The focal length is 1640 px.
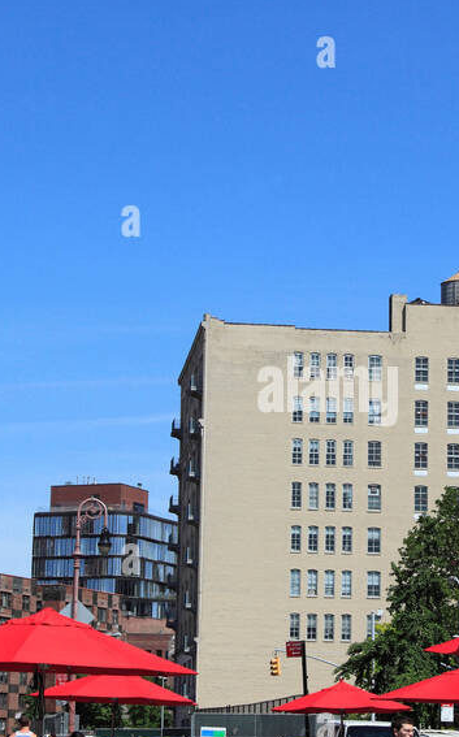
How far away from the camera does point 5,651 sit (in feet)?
51.8

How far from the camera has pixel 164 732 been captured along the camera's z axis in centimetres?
5952

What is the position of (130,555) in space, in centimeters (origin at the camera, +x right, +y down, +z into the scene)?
(-259, 492, 4319)

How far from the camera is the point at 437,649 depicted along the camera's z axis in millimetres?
20260

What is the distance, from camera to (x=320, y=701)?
2967cm

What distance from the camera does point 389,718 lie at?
50.0 meters

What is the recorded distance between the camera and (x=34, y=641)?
52.7ft

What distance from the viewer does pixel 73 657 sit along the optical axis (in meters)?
15.8

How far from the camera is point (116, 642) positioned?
56.6 ft

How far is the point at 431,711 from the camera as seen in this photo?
73.3 m
